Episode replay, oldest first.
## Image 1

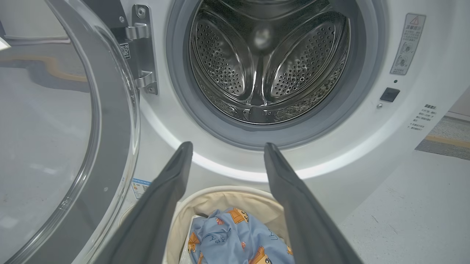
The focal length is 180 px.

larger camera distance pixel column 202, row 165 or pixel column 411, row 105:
Pixel column 202, row 165
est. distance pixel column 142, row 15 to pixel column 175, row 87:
0.117 m
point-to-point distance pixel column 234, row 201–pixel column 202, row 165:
0.123 m
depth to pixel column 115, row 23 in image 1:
0.210 m
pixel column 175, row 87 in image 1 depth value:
0.329 m
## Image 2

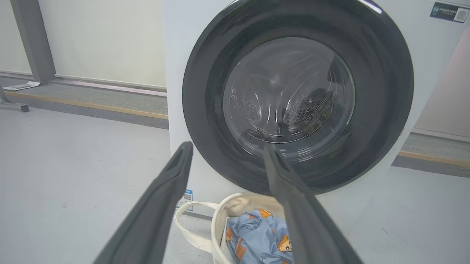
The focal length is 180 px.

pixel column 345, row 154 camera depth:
0.433 m
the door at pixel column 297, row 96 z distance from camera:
0.443 m
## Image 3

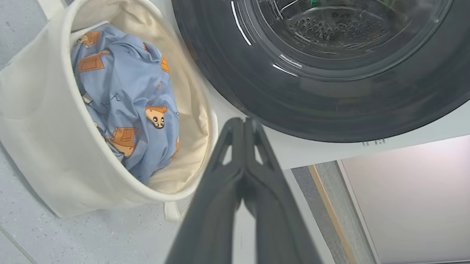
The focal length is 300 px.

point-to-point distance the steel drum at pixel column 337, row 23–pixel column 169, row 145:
0.332 m
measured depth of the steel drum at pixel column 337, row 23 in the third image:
0.451 m
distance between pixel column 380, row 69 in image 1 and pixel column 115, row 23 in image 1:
0.370 m
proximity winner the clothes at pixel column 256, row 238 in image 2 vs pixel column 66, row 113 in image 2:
The clothes at pixel column 256, row 238 in image 2
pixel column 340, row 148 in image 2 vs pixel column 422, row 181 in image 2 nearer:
Pixel column 340, row 148 in image 2
